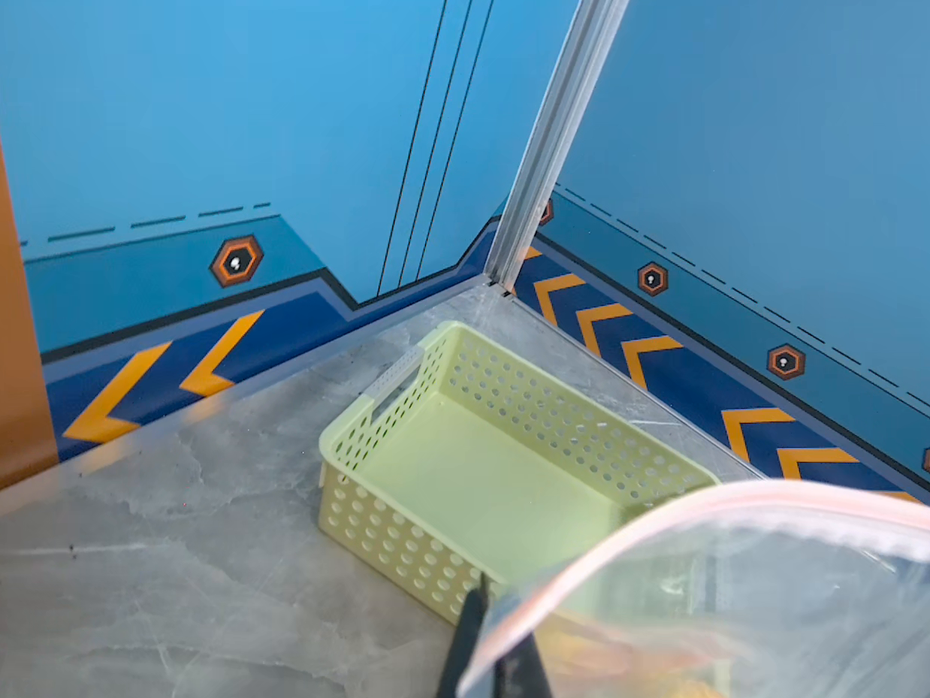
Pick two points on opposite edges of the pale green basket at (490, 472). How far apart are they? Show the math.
Physical size ≈ 21.8 cm
Edge pixels: (427, 606), (564, 384)
Size in the image = √((564 - 427)² + (606 - 384)²) = 261 px
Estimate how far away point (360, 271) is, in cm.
55.8
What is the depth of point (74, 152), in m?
0.283
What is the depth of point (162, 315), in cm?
38.4
